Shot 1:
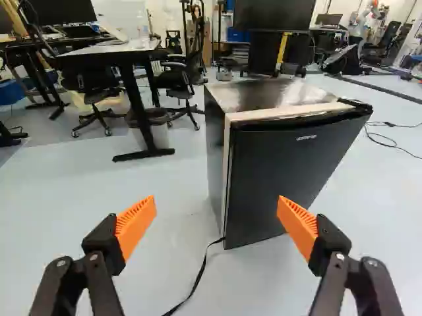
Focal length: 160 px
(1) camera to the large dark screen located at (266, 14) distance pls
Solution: 281.4 centimetres
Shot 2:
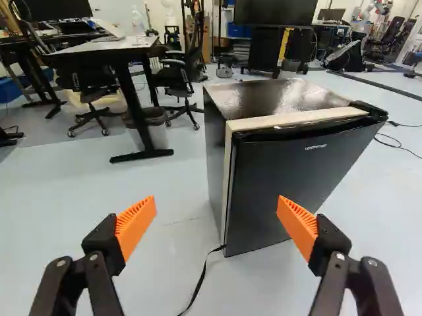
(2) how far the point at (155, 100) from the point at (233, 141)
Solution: 209.4 centimetres
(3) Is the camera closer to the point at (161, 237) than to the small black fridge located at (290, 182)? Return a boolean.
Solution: false
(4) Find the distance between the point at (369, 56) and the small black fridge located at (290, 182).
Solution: 832.5 centimetres
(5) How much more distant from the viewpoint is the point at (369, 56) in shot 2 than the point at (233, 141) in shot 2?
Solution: 510.5 centimetres
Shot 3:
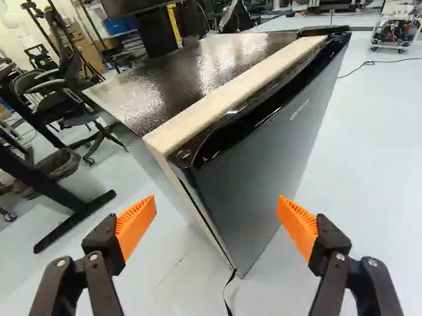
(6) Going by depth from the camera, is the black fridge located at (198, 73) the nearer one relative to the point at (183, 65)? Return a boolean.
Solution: true
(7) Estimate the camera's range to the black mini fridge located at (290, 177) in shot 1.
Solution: 59.4 centimetres
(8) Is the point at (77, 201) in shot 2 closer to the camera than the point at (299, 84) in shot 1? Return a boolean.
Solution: false
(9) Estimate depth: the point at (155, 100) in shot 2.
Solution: 211.6 centimetres
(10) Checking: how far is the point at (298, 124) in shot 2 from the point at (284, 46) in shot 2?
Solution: 471.1 centimetres
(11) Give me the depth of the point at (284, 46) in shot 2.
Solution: 385.8 centimetres
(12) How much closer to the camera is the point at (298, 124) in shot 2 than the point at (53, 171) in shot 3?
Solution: 47.5 centimetres
